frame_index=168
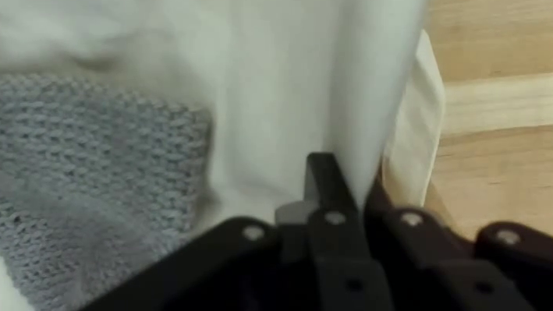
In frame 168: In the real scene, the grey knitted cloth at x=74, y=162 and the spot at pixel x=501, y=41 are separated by 0.198 m, point to point.
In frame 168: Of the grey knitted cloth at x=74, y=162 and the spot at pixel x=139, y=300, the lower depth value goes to the spot at pixel x=139, y=300.
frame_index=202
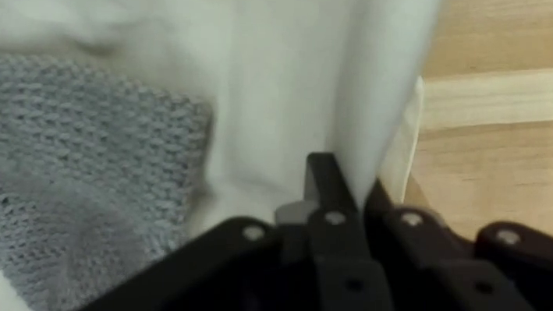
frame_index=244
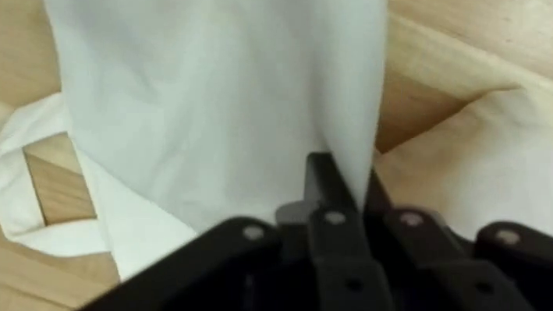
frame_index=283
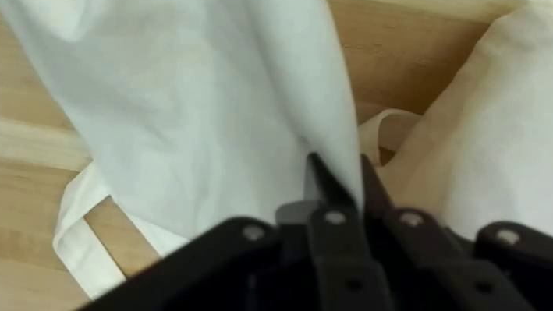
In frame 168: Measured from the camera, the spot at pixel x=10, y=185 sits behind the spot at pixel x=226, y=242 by 0.134 m.
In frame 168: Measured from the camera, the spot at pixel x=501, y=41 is 0.265 m away.
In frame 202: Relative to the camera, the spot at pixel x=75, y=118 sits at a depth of 0.230 m.
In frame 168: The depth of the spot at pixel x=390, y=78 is 0.155 m.
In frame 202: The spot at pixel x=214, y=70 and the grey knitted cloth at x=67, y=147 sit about 0.071 m from each other.
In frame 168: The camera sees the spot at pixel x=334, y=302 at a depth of 0.093 m.
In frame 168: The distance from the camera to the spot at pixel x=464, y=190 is 0.300 m.
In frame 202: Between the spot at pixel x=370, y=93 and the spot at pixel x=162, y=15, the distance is 0.110 m.
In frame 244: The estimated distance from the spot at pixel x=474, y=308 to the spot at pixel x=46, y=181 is 0.296 m.
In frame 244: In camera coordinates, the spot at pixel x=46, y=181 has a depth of 0.337 m.
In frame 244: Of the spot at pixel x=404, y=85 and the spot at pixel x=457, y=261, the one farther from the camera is the spot at pixel x=404, y=85.
